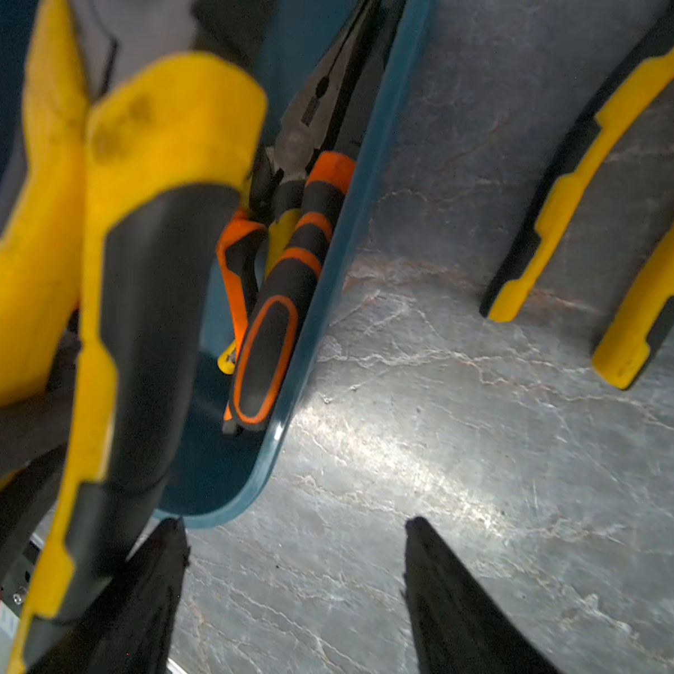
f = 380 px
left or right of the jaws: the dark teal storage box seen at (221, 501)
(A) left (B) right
A

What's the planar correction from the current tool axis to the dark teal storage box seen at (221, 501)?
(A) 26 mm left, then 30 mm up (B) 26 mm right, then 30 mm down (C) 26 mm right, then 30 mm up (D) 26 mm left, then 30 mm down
D

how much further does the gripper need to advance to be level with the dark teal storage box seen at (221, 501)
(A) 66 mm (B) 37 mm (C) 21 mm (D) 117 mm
B

